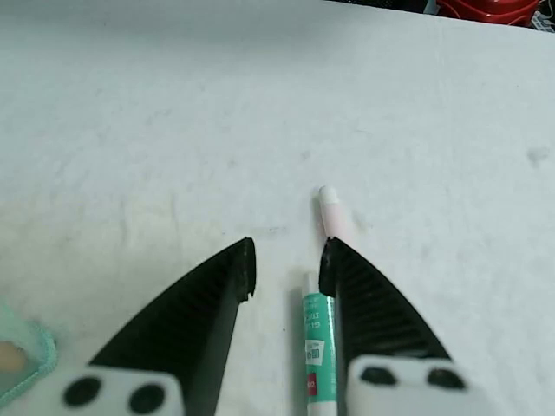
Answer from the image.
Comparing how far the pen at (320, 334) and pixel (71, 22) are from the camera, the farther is pixel (71, 22).
